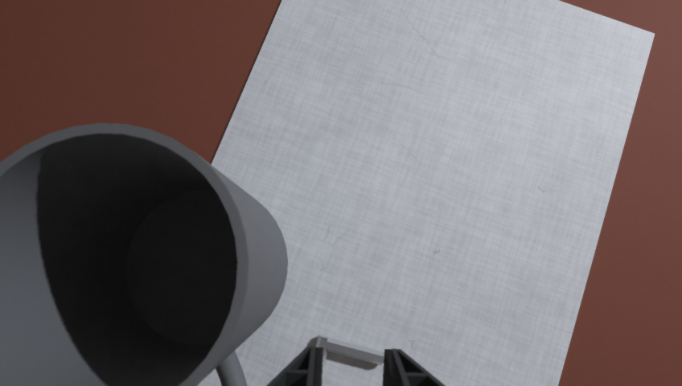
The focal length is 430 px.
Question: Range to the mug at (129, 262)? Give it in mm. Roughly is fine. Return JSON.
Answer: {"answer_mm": 210}

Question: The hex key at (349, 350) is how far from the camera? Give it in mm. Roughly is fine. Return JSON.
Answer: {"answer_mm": 204}

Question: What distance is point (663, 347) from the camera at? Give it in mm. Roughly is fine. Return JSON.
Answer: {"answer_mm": 214}

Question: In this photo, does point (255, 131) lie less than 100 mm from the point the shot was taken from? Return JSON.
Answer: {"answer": false}

